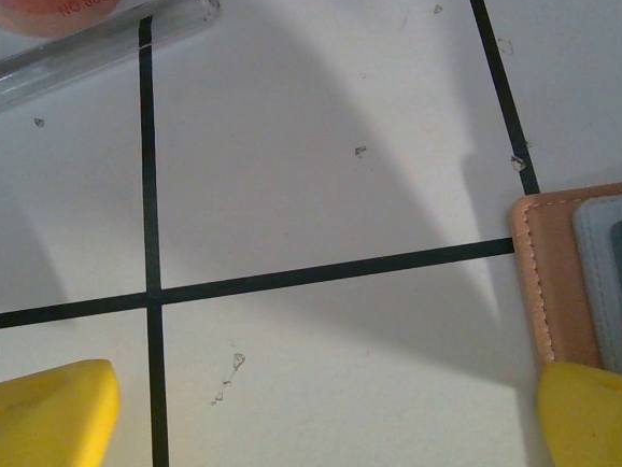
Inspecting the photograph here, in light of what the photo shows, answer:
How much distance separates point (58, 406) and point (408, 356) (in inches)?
2.84

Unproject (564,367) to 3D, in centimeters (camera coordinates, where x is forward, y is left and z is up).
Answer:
(8.4, -5.1, -2.7)

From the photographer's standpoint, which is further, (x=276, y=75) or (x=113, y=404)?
(x=276, y=75)

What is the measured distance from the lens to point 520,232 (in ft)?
0.334

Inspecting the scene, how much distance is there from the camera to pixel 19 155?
0.403ft

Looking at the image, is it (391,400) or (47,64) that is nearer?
(391,400)

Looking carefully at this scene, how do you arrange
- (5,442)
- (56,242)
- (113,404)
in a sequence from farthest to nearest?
(56,242), (113,404), (5,442)

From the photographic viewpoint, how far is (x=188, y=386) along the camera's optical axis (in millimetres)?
103

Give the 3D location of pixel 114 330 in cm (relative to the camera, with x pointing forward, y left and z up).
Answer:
(10.8, 4.9, -2.5)

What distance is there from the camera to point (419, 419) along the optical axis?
9.7 centimetres

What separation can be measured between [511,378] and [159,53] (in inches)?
5.13

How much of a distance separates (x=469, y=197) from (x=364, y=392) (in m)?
0.055

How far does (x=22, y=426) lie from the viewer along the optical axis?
0.222ft

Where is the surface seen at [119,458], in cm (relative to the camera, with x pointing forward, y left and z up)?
(10.1, 4.5, -5.3)

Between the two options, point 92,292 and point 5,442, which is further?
point 92,292

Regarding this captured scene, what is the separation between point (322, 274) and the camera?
107 millimetres

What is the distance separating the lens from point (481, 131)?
0.368 feet

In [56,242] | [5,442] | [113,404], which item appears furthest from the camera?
[56,242]

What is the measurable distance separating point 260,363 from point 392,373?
31 millimetres

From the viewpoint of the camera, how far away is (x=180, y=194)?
4.55 inches

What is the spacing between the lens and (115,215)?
11.6 centimetres
